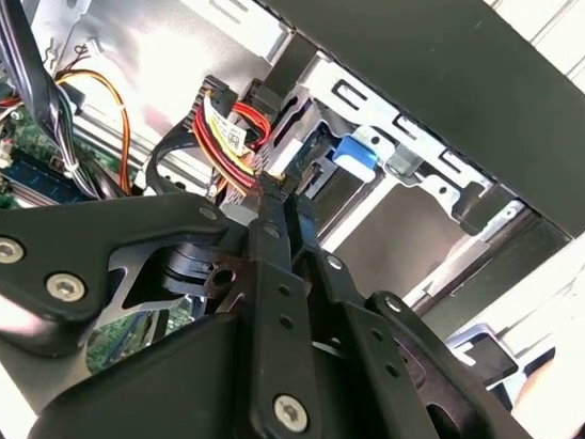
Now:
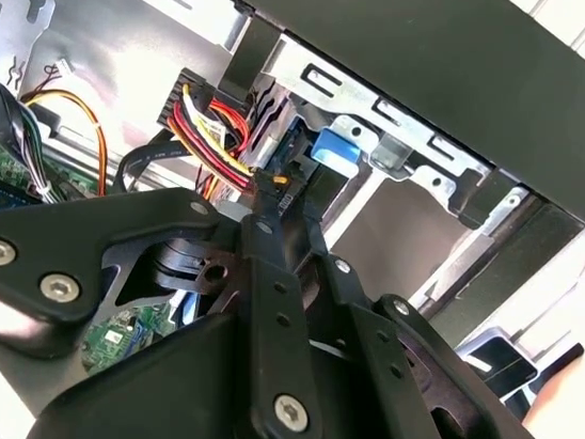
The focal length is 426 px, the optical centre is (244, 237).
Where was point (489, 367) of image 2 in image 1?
[474, 361]
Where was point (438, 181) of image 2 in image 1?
[444, 189]
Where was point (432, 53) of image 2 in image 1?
[451, 79]
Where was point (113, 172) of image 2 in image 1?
[136, 154]
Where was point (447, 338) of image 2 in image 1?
[439, 332]
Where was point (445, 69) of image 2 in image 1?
[461, 94]
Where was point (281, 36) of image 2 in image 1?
[317, 53]
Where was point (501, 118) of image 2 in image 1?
[506, 139]
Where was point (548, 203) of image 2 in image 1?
[540, 217]
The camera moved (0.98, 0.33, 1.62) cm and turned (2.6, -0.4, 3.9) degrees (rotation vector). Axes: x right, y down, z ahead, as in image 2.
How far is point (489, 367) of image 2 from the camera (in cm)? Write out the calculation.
Same point in image 1: (474, 361)
Lens distortion: small
With the camera's turn undone = (474, 361) rotated by (-2.6, 0.4, -3.9) degrees = (490, 366)
Disparity in x = 490 - 489 = 1 px, too small to triangulate
Depth by eye ≈ 40.4 cm
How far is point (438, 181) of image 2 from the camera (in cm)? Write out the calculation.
Same point in image 1: (444, 189)
Lens distortion: small
With the camera's turn undone = (444, 189) rotated by (-2.6, 0.4, -3.9) degrees = (444, 195)
Disparity in y = 195 - 181 = 14 px
Pixels from centre = 195 - 237 = -42 px
Depth = (focal length * move down - pixels from centre * move ahead) / disparity = (426 * 0.33 - (-42) * 1.62) / 14 = (140.58 - (-68.04)) / 14 = 208.62 / 14 = 14.9 cm
